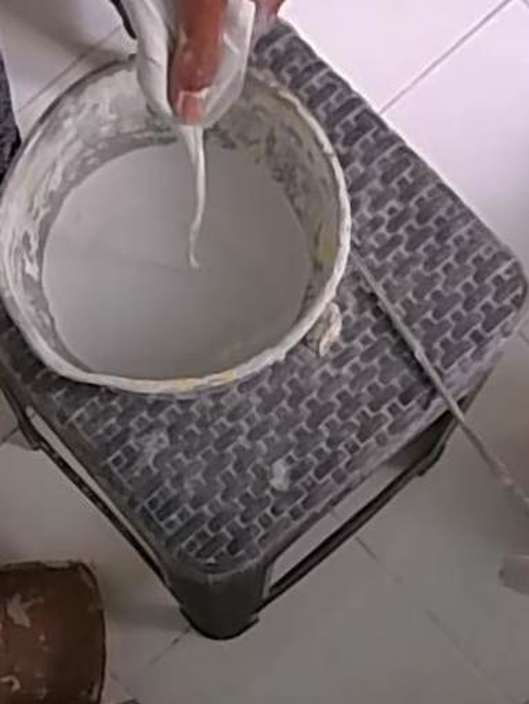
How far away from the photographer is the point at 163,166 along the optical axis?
56.7 centimetres

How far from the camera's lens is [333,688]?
0.914 metres

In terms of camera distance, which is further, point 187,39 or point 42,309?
point 42,309

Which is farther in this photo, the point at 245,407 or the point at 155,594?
the point at 155,594

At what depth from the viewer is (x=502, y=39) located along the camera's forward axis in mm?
1186

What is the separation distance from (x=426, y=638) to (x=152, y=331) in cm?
56.4

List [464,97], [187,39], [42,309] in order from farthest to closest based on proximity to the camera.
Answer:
[464,97] > [42,309] > [187,39]

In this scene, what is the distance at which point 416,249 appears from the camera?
1.850 ft

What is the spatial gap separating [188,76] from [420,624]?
69.9 centimetres

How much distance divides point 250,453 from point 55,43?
768mm

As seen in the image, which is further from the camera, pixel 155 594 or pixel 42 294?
pixel 155 594

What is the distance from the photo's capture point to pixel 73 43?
3.696ft

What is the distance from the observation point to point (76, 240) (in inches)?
21.66

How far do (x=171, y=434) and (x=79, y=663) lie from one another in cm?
50.4

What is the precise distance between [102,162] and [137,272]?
7.2 centimetres

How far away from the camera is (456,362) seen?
1.773ft

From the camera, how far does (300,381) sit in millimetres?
538

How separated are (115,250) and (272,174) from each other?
0.353 ft

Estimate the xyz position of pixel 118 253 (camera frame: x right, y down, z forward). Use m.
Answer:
(-0.092, -0.060, 0.554)

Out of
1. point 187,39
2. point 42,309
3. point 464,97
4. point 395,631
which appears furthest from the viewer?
point 464,97

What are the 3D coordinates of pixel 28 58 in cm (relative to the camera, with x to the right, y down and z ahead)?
(-28.6, -35.0, 109.5)

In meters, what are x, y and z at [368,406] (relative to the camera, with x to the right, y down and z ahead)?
(0.062, 0.034, 0.533)

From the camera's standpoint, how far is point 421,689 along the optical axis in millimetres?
917
